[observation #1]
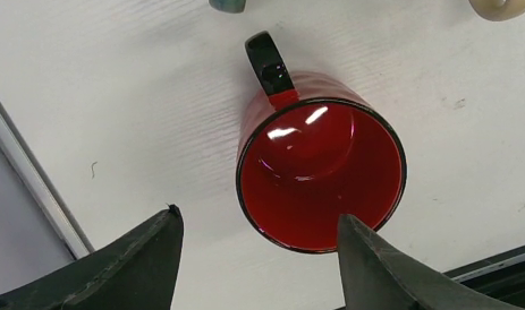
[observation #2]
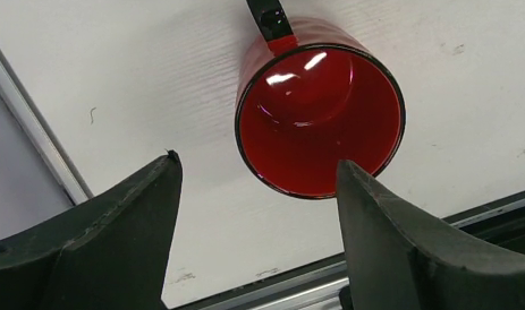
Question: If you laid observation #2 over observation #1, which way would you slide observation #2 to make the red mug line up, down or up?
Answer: down

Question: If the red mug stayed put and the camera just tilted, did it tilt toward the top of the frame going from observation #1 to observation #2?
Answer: no

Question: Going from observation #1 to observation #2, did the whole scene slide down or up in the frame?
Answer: up

